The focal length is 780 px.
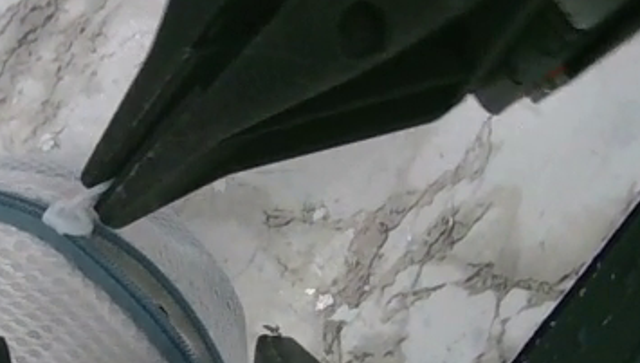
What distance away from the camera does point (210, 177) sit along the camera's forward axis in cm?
16.8

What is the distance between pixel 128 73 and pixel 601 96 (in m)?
0.226

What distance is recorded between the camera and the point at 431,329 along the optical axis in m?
0.358

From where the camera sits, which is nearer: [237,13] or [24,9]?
[237,13]

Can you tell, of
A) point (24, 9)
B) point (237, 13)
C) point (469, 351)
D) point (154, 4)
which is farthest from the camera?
point (469, 351)

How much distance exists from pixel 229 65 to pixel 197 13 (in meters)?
0.012

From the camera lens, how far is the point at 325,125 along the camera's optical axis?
0.170 metres

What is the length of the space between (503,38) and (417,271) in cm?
23.3

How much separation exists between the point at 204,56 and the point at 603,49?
0.226 feet

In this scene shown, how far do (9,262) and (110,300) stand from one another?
24mm

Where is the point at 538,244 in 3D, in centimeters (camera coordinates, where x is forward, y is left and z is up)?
(38.4, -9.8, -3.0)

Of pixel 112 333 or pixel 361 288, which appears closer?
pixel 112 333

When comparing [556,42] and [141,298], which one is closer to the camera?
[556,42]

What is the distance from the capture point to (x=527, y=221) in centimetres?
38.4

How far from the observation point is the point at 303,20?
0.394 feet

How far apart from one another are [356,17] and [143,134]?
0.176 feet

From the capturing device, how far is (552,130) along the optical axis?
0.395 meters

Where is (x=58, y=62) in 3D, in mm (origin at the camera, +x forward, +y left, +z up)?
(315, 108, 50)

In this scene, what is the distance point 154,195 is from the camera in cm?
15.8

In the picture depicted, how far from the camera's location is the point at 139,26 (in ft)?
1.082

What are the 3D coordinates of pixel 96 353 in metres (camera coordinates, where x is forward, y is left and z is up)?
(0.161, 0.048, -0.037)

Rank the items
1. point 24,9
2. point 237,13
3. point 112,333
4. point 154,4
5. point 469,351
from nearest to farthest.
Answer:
point 237,13, point 112,333, point 24,9, point 154,4, point 469,351

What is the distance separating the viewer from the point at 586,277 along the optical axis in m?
0.392
